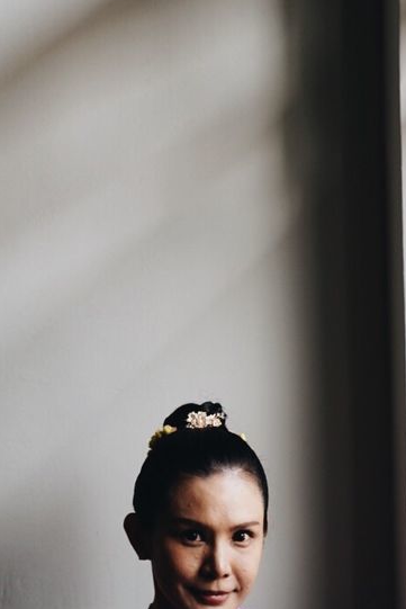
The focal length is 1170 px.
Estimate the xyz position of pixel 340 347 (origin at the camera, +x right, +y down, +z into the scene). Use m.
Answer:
(0.22, 0.07, 1.89)

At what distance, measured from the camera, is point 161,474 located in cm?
151

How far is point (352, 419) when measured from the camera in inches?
74.2

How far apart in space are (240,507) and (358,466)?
44cm

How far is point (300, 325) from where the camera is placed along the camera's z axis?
1.89 metres

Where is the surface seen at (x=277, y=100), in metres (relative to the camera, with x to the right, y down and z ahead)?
(0.12, -0.32, 1.91)

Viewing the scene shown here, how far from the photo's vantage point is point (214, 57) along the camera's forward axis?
191 centimetres

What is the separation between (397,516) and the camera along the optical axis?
72.5 inches

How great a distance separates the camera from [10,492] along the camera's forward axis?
186 cm

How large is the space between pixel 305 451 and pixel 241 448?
37 cm

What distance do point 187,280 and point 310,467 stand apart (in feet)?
1.17

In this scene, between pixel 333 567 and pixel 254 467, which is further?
pixel 333 567

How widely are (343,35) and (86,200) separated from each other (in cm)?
48

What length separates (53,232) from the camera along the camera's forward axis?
6.17 feet

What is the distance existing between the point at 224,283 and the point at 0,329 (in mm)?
366

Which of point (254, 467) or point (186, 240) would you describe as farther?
point (186, 240)

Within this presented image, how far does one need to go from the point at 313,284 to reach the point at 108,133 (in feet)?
1.33

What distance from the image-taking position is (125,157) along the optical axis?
6.20 feet

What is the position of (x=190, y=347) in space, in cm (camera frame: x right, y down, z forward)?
(-2, 7, 188)

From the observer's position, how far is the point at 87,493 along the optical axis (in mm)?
1864

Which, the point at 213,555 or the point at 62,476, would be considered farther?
the point at 62,476
